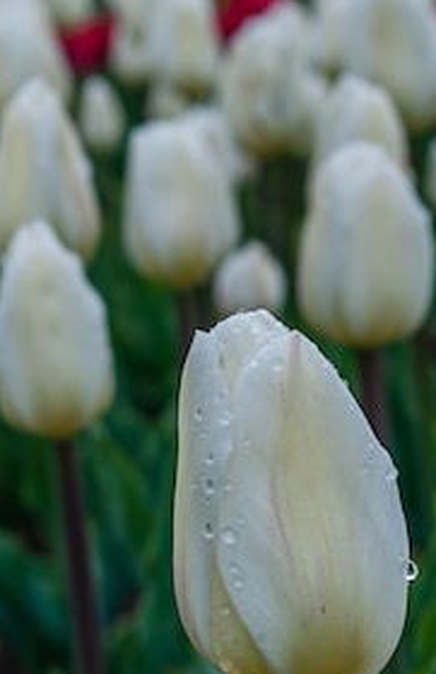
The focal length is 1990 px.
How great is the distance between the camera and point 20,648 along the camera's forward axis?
228 centimetres

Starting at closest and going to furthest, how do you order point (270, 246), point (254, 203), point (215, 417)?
point (215, 417), point (270, 246), point (254, 203)

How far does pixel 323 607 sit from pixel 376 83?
5.22 ft

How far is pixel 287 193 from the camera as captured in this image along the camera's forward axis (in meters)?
2.85

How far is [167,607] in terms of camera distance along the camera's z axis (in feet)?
6.29

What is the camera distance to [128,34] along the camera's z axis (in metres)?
3.70

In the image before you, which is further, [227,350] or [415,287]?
[415,287]

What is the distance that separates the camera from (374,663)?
0.82m

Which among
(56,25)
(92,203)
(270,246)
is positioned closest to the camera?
(92,203)

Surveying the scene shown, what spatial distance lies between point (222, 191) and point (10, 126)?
248 millimetres

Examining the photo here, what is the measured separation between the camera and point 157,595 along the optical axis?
1.92 metres

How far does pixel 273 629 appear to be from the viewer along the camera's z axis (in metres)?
0.81

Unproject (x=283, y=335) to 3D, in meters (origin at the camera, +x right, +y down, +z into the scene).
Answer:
(0.03, 0.00, 0.79)

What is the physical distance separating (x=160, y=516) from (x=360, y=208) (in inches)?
16.6

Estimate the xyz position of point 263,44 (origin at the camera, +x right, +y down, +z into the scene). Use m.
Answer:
(0.06, -0.37, 2.49)

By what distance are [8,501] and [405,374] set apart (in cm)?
93

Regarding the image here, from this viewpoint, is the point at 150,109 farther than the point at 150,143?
Yes

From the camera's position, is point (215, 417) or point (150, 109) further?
point (150, 109)

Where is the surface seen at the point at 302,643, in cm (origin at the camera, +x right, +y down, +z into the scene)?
(3, 12, 81)

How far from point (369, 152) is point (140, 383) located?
176cm

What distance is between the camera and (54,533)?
8.08ft

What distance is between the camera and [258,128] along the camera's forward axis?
2.58 metres

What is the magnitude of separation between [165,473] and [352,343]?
11.8 inches
